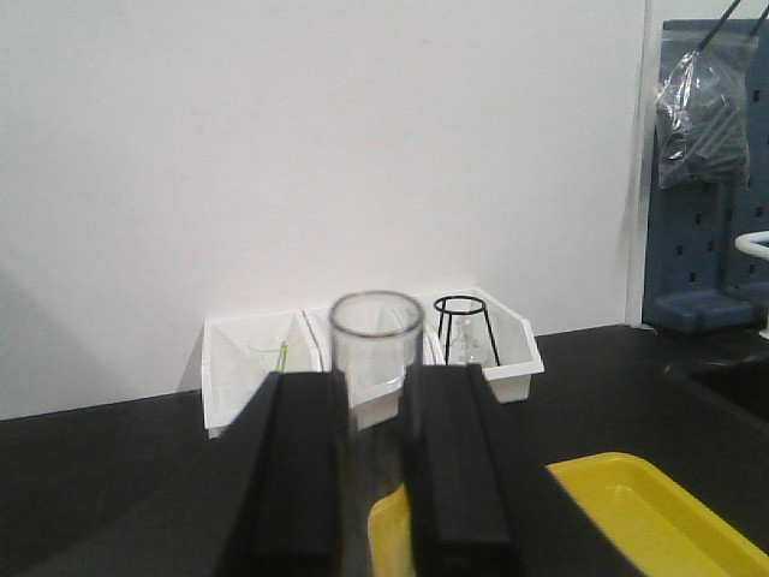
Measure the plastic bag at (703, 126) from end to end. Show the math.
Actual span: about 23.5 cm
Opposite edges: (700, 180), (709, 42)
Span in pixels = sqrt((709 - 700)^2 + (180 - 42)^2) = 138 px
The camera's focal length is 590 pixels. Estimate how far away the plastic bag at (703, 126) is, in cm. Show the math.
Depth = focal length * actual span / span in pixels = 590 * 23.5 / 138 = 100.5 cm
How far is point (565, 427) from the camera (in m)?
0.804
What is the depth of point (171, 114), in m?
0.855
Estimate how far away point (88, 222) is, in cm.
86.1
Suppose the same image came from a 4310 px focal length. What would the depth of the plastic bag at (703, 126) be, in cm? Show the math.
Depth = focal length * actual span / span in pixels = 4310 * 23.5 / 138 = 733.9 cm
